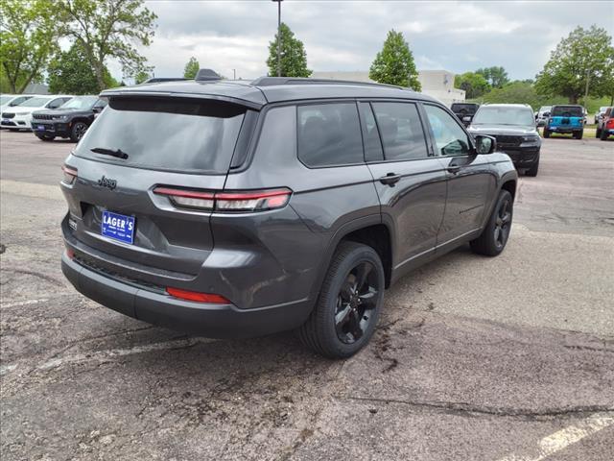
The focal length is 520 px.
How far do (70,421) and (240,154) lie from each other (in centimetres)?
167

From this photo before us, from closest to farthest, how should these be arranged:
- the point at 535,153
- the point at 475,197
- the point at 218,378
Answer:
the point at 218,378, the point at 475,197, the point at 535,153

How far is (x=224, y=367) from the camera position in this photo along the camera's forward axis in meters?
3.34

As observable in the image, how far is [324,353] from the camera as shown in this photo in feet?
10.8

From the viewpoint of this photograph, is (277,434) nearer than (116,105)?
Yes

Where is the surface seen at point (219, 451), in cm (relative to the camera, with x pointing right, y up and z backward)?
(-43, -107, -252)

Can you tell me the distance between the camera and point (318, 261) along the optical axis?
297 centimetres

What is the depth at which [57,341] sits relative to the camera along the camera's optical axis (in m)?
3.63

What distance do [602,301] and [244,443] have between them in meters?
3.48

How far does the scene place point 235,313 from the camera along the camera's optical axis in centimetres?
273

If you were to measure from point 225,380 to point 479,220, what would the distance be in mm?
3175

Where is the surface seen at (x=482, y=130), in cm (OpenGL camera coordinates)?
(420, 240, -1248)

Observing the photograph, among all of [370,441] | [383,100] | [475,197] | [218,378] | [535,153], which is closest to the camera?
[370,441]

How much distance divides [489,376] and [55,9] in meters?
48.5

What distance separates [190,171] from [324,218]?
30.9 inches

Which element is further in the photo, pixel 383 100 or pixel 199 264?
pixel 383 100

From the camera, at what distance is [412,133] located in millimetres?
4066

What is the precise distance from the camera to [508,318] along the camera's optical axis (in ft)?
13.5

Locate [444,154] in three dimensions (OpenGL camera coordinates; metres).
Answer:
(1.18, 0.65, -4.45)

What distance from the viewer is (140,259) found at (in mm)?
2887

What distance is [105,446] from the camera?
101 inches

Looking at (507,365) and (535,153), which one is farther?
(535,153)

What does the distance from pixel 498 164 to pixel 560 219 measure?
9.82 feet
